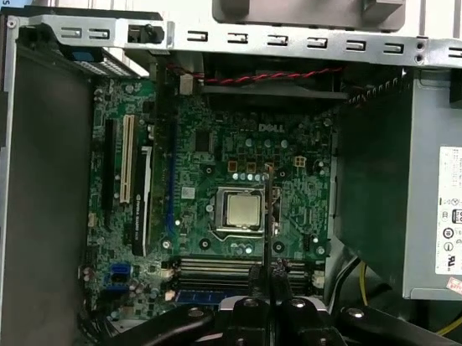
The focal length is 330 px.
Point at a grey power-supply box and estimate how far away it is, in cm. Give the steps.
Location: (428, 201)
Edge pixels: (425, 71), (425, 298)
Size in pixels = 298 - 71 = 227 px
Physical size: about 13.8 cm
Depth = focal length * physical size / size in pixels = 330 * 13.8 / 227 = 20.1 cm
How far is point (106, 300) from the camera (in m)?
0.326
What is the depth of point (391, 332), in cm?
9.7
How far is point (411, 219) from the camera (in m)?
0.201
